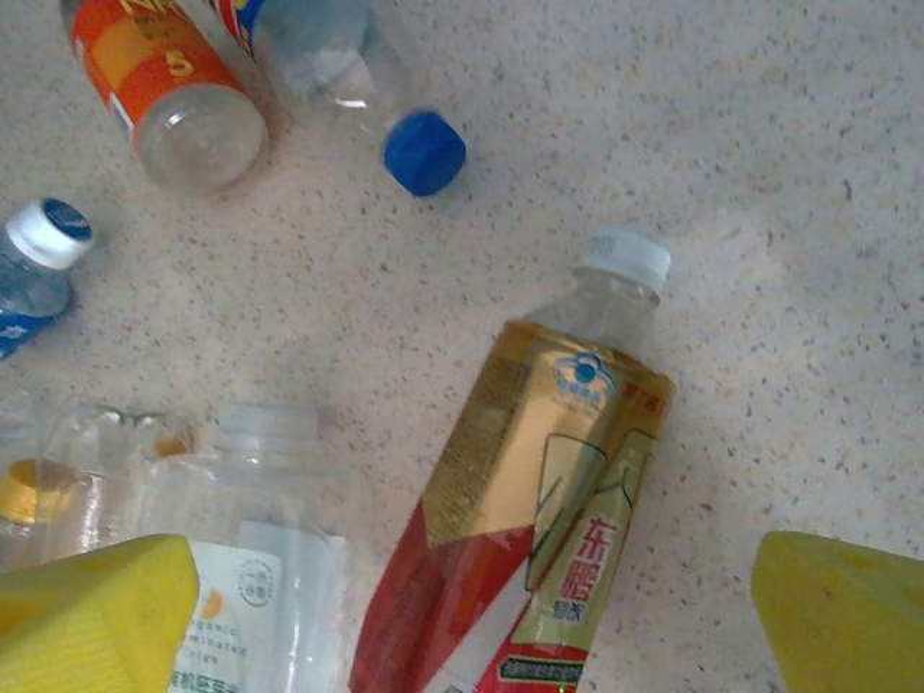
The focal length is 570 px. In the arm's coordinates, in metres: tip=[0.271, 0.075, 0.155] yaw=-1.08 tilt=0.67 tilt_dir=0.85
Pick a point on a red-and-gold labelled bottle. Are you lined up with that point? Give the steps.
Red-and-gold labelled bottle: pixel (549, 534)
Going straight down, the gripper lands at: (541, 510)
Gap right in the picture ≈ 0.002 m
Gap up in the picture ≈ -0.008 m
Picture right, in the arm's axes = (cos(yaw), sin(yaw)) = (cos(-1.08), sin(-1.08)) = (0.471, -0.882)
Picture up, in the arm's axes = (-sin(yaw), cos(yaw)) = (0.882, 0.471)
Move = gap right · picture right + gap up · picture up = 0.002 · (0.471, -0.882) + (-0.008) · (0.882, 0.471) = (-0.006, -0.006) m
Target = tip + move = (0.271, 0.075) + (-0.006, -0.006) = (0.265, 0.069) m
Distance to move = √((-0.006)² + (-0.006)²) = 0.008 m
Lined up (within 0.02 m)? 0.008 < 0.02, so yes
